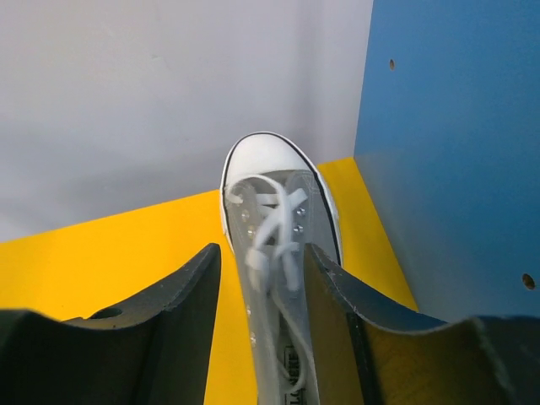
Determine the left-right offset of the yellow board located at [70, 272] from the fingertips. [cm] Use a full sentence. Measured sideways from the fingers, the position of the yellow board located at [70, 272] is 17.3 centimetres left.
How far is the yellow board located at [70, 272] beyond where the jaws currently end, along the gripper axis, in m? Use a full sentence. The approach-axis offset between the TCP and the yellow board located at [70, 272] is 0.061 metres.
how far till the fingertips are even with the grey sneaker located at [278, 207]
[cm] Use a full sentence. Along where the gripper points, the separation between its tips and the grey sneaker located at [278, 207] is 5.5 centimetres.
